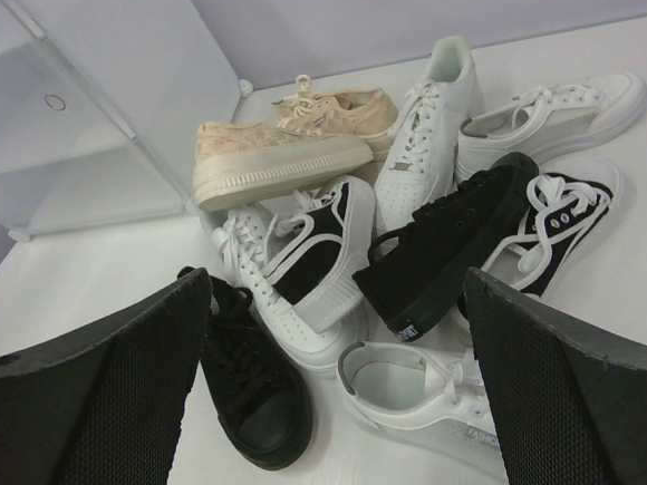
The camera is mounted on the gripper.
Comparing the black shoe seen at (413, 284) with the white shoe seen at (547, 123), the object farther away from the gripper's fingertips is the white shoe.
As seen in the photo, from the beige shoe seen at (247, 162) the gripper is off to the right.
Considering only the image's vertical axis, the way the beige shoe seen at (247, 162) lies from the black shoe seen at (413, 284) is up.
